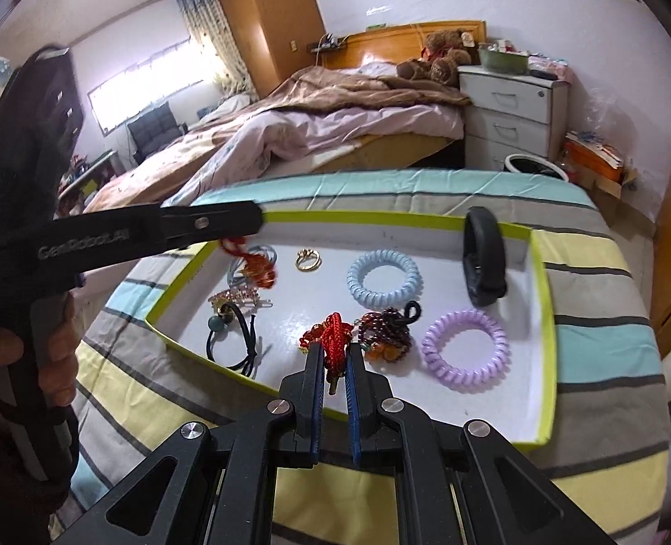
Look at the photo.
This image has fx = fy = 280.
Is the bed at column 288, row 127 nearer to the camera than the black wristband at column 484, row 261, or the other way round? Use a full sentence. Of the black wristband at column 484, row 261 and the bed at column 288, row 127, the lower depth value goes to the black wristband.
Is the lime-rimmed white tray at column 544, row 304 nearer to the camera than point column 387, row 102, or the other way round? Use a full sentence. Of point column 387, row 102 and the lime-rimmed white tray at column 544, row 304, the lower depth value goes to the lime-rimmed white tray at column 544, row 304.
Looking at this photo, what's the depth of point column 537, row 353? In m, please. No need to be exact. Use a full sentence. Point column 537, row 353 lies at roughly 0.12 m from the camera.
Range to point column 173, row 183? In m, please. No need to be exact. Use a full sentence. The distance between the lens and point column 173, row 183 is 0.74 m.
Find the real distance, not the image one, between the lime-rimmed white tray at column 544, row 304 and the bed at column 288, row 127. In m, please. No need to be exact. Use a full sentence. In the real scene, the lime-rimmed white tray at column 544, row 304 and the bed at column 288, row 127 are separated by 0.76 m, point to point.
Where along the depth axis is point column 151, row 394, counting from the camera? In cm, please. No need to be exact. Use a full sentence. Measured from the camera, point column 151, row 394 is 18 cm away.
